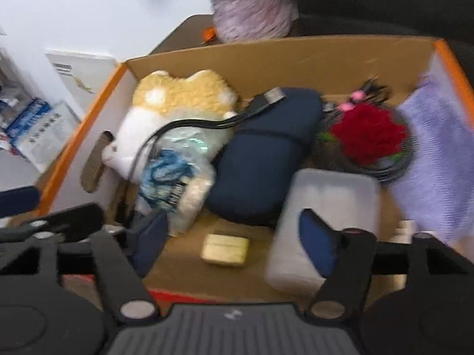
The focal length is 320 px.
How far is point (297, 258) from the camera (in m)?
0.187
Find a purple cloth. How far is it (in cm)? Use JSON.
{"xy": [442, 160], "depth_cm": 21.8}
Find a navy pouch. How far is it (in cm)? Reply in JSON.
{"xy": [264, 164], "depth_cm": 24.3}
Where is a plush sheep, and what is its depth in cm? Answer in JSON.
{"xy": [164, 108], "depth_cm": 29.3}
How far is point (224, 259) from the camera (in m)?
0.223
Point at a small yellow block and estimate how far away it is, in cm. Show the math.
Position in the image: (225, 249)
Edges: (223, 266), (227, 234)
Apparent span = √((227 − 223)² + (266 − 234)²) = 32 px
True span ≈ 2.4 cm
Distance = focal length × true span ÷ apparent span = 320 × 2.4 ÷ 32 = 24.0 cm
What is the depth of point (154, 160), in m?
0.241
